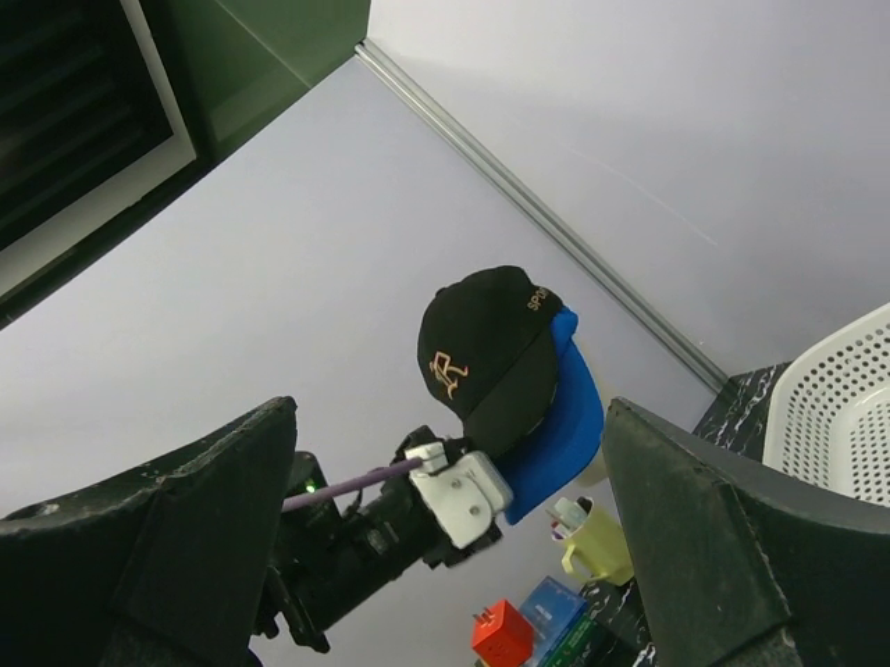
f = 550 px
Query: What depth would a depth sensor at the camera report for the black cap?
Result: 20.5 inches
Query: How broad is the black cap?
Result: 6.1 inches
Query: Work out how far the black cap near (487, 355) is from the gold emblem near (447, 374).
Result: 1.9 inches
